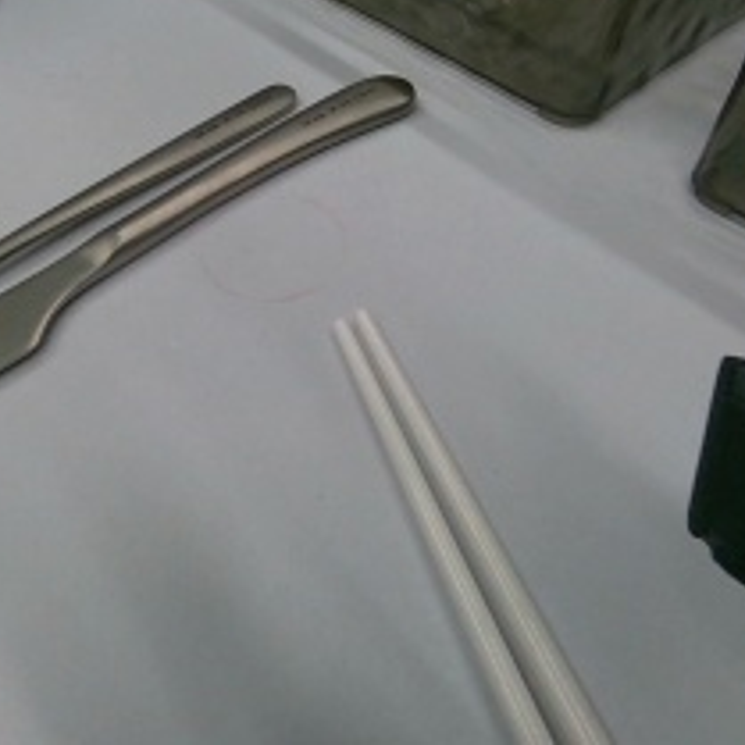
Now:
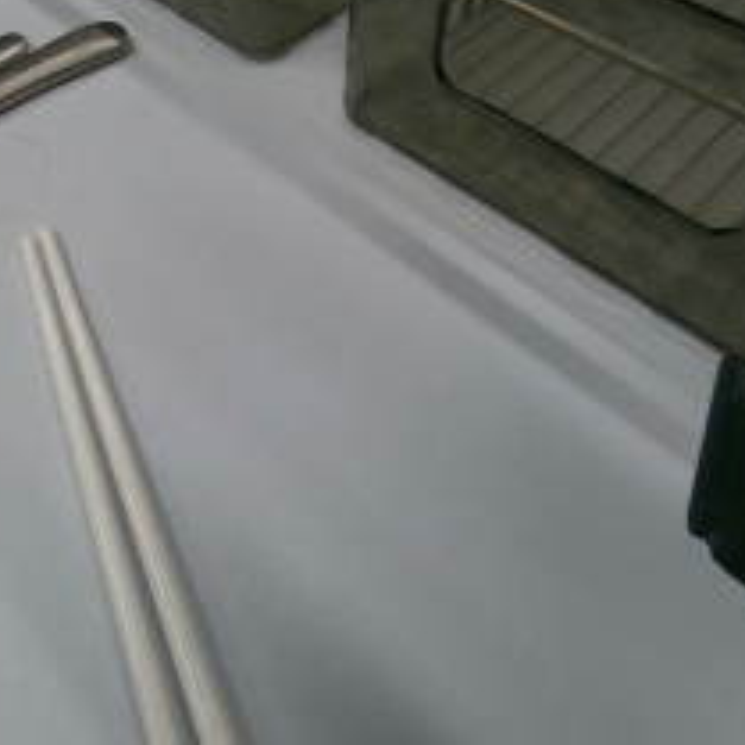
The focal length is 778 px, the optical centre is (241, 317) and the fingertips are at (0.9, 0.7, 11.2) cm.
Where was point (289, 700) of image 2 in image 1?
out of view
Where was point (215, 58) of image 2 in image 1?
[515, 120]
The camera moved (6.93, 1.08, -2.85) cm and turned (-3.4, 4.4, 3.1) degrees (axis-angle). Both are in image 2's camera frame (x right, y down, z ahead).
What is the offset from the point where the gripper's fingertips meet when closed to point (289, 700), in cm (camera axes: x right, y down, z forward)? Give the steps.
Match in image 1: out of view, so can't triangulate
Estimated depth ≈ 14.7 cm
Right of the camera = (x - centre x) × depth / focal length = (289 - 241) × 14.7 / 778 = 0.9 cm
Down from the camera = (y - centre y) × depth / focal length = (700 - 317) × 14.7 / 778 = 7.2 cm
From the fingertips = (right, down, depth) - fingertips = (0.9, 7.2, 14.7) - (0.9, 0.7, 11.2) = (0.0, 6.5, 3.5) cm
Is that point where the fingertips would close? no
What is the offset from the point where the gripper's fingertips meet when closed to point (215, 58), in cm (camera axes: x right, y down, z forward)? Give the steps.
Match in image 1: (515, 120)
Lens distortion: small
With the camera's turn undone = (515, 120) rotated by (3.4, -4.4, -3.1) degrees = (441, 62)
Disparity in x = 441 - 215 = 226 px
Pixels from centre = 441 - 241 = 200 px
Depth = (focal length × move right - pixels from centre × move ahead) / disparity = (778 × 6.93 - 200 × (-2.85)) / 226 = (5391.54 - (-570)) / 226 = 5961.54 / 226 = 26.4 cm
Right of the camera = (x - centre x) × depth / focal length = (215 - 241) × 26.4 / 778 = -0.9 cm
Down from the camera = (y - centre y) × depth / focal length = (58 - 317) × 26.4 / 778 = -8.8 cm
From the fingertips = (right, down, depth) - fingertips = (-0.9, -8.8, 26.4) - (0.9, 0.7, 11.2) = (-1.8, -9.5, 15.2) cm
Is that point where the fingertips would close? no
